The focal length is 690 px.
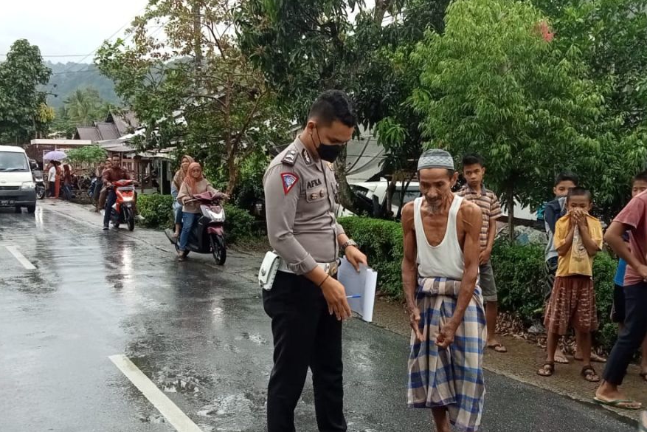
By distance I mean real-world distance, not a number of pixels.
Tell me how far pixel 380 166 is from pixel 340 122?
861 centimetres

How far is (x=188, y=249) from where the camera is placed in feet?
36.2

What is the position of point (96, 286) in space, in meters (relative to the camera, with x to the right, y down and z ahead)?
(-2.86, 0.89, 8.61)

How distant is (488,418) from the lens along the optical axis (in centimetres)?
434

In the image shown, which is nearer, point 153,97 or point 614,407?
point 614,407

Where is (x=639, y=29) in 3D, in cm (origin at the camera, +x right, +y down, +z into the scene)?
(384, -226, 839)

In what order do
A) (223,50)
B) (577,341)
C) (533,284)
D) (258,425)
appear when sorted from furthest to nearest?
(223,50) → (533,284) → (577,341) → (258,425)

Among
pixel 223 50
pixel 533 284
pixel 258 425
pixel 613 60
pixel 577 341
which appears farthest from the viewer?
pixel 223 50

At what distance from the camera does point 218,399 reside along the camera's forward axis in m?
4.65

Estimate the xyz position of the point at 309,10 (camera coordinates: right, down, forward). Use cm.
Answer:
(-19, -278, 945)

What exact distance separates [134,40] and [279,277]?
37.9ft

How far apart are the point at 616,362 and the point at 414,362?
5.39ft

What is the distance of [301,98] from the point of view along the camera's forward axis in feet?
31.5

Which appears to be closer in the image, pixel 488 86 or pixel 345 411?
pixel 345 411

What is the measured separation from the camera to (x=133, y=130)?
15.1m

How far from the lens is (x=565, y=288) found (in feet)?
17.7

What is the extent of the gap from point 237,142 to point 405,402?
996cm

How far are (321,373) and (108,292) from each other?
17.6 ft

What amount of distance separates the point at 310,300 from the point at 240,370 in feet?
7.32

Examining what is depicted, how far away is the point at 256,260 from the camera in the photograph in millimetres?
11193

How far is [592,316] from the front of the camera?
531 centimetres

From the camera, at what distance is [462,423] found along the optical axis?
3.54 meters

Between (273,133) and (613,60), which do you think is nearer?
(613,60)
